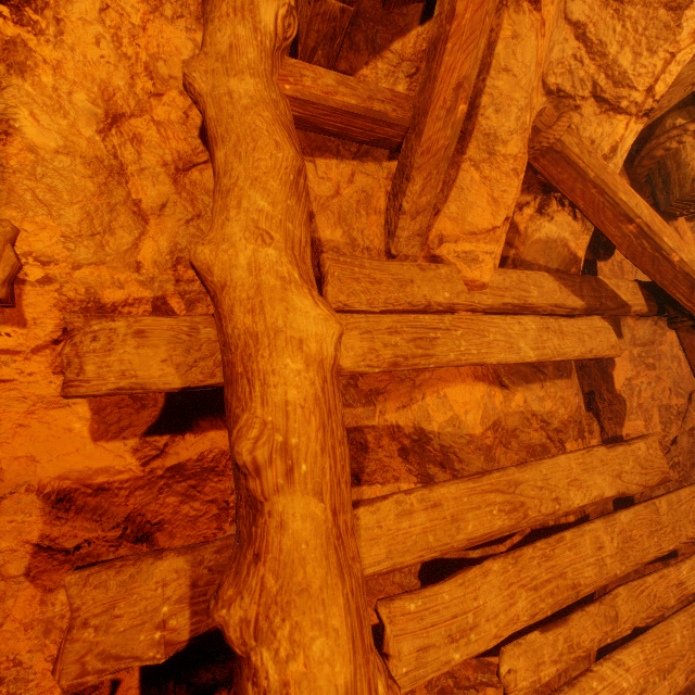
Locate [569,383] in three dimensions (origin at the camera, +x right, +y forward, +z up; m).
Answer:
(1.41, 2.21, -0.23)

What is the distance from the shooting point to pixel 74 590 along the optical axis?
2.82ft

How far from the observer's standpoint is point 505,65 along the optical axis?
146 cm

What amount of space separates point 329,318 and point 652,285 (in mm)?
2656

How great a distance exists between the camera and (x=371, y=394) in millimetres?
1745

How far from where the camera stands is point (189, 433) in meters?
1.33

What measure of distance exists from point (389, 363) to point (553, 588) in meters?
1.12

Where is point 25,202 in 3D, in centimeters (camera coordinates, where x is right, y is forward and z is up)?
(-96, 104, 43)

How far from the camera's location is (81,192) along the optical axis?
113 centimetres

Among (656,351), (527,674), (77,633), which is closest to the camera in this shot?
(77,633)

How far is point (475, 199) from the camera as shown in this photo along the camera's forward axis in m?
1.69

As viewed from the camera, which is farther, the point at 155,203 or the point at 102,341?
the point at 155,203

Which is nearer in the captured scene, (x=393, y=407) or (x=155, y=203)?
(x=155, y=203)

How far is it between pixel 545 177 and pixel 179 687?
2.70m

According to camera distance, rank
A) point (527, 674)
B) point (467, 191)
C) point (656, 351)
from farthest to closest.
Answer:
point (656, 351), point (467, 191), point (527, 674)

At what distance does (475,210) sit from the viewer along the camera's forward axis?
170cm

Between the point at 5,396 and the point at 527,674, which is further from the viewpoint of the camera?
the point at 527,674

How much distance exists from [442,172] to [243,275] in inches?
42.0

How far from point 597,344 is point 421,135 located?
4.96 feet

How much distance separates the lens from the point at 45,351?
1.10 m

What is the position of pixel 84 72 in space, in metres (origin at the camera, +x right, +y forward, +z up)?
(-0.88, 1.16, 0.92)

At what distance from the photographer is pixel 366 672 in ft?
2.57

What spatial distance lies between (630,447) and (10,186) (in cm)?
278
